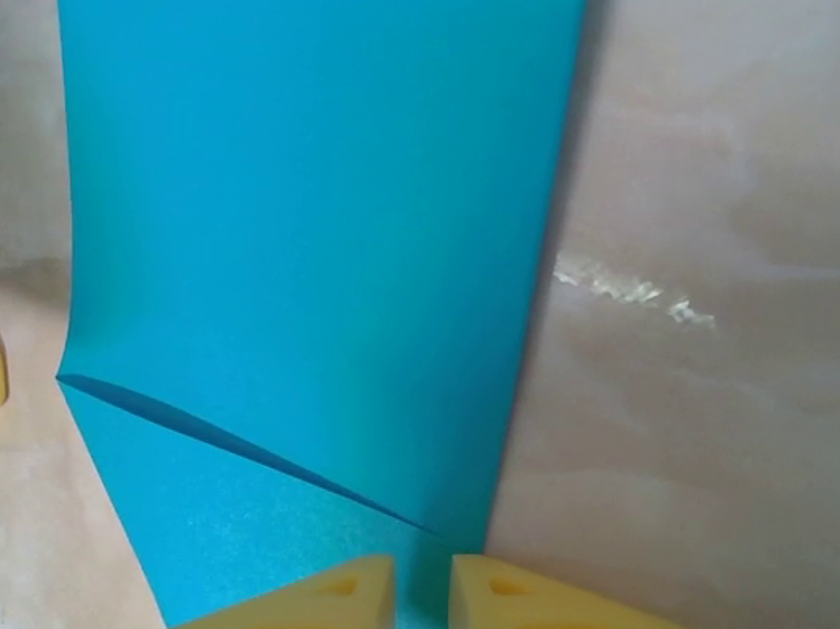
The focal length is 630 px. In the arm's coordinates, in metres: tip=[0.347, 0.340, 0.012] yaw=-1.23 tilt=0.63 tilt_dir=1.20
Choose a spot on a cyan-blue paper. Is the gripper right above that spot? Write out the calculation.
Cyan-blue paper: pixel (314, 142)
Spot straight below the gripper: (436, 576)
Gap right in the image ≈ -0.019 m
Gap up in the image ≈ 0.066 m
Image right, in the arm's axes = (cos(yaw), sin(yaw)) = (cos(-1.23), sin(-1.23)) = (0.334, -0.942)
Image up, in the arm's axes = (-sin(yaw), cos(yaw)) = (0.942, 0.334)
Move = gap right * image right + gap up * image up = -0.019 * (0.334, -0.942) + 0.066 * (0.942, 0.334) = (0.056, 0.040) m
Goal = tip + move = (0.347, 0.340) + (0.056, 0.040) = (0.403, 0.380) m
Distance to move = sqrt(0.056^2 + 0.040^2) = 0.069 m
Lined up (within 0.02 m)? 0.069 >= 0.02, so no
